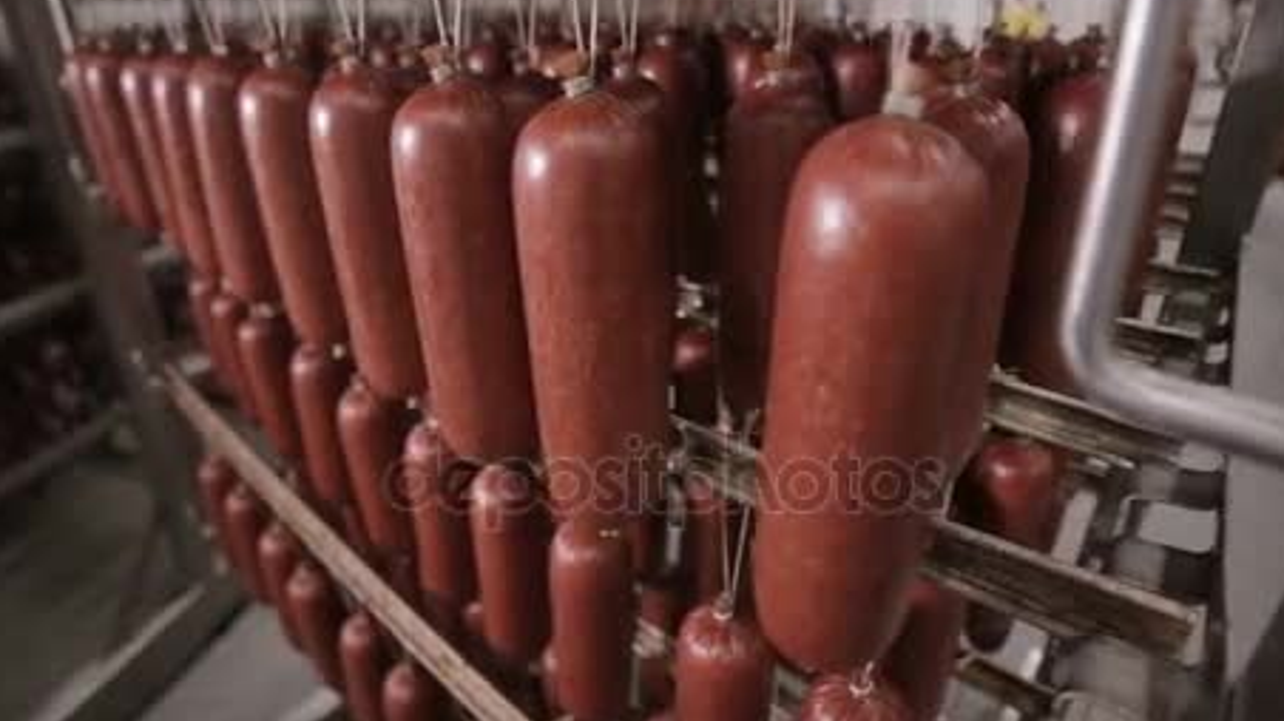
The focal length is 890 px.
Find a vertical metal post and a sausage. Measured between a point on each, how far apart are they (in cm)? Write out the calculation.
Vertical metal post: at (1268, 80), depth ≈ 83.6 cm
Sausage: at (862, 381), depth ≈ 41.2 cm
Gap in the image plane ≈ 53.5 cm
Depth gap = 83.6 - 41.2 = 42.4 cm
Straight-line distance = √(gap in the image plane² + depth gap²) = √(53.5² + 42.4²) = 68.3 cm
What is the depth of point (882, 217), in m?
0.38
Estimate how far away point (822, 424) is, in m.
0.43
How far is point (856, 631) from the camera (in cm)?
47.7
